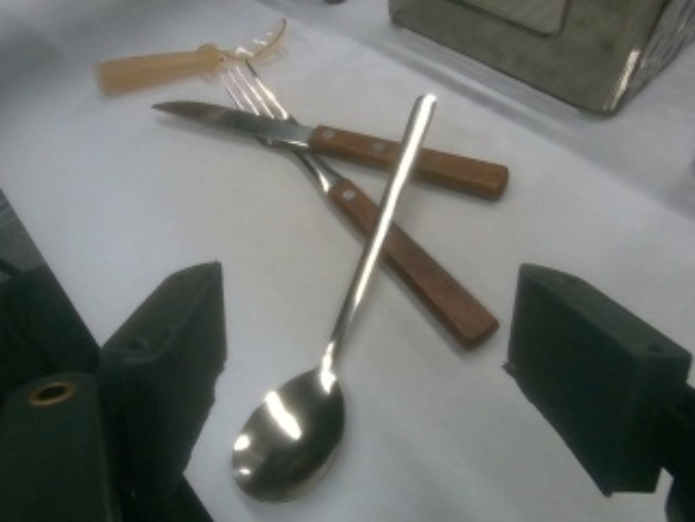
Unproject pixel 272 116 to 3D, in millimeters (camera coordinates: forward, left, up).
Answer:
(269, 43, 83)

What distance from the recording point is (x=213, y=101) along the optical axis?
0.931ft

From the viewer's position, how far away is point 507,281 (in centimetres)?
19.6

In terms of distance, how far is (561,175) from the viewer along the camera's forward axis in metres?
0.221

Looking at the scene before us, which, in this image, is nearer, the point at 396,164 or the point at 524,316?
the point at 524,316

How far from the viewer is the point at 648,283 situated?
18.8 cm

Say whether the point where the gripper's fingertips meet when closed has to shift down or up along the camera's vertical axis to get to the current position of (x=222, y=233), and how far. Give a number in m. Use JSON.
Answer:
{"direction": "up", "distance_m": 0.022}

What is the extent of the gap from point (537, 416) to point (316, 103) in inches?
7.75

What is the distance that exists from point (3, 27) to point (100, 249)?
10.89 inches

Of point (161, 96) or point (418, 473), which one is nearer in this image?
point (418, 473)

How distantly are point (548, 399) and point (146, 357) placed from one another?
0.235 feet

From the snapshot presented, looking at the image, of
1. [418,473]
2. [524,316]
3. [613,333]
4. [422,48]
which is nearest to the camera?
[613,333]

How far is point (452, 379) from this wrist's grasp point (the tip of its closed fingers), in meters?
0.082

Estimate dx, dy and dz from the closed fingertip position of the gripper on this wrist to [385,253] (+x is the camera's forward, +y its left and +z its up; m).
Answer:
(0.088, -0.012, 0.012)

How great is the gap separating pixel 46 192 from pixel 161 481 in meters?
0.251

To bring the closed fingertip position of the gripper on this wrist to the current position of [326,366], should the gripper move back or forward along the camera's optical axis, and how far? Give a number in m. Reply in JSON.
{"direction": "forward", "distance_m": 0.070}

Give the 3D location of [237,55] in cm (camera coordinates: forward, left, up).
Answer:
(30.5, 7.2, 13.5)

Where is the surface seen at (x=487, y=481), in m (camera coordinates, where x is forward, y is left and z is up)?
(0.158, -0.046, -0.073)

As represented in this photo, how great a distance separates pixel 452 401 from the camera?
0.174m

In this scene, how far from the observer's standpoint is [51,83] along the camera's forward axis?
31.7cm

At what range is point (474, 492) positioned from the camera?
15.7cm

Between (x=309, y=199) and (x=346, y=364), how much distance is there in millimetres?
88

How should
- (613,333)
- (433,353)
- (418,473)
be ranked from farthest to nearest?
(433,353) > (418,473) > (613,333)

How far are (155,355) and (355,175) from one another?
0.183 metres

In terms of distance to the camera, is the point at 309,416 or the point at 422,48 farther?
the point at 422,48

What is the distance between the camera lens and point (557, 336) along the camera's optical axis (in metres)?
0.087

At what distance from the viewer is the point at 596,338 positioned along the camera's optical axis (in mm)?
77
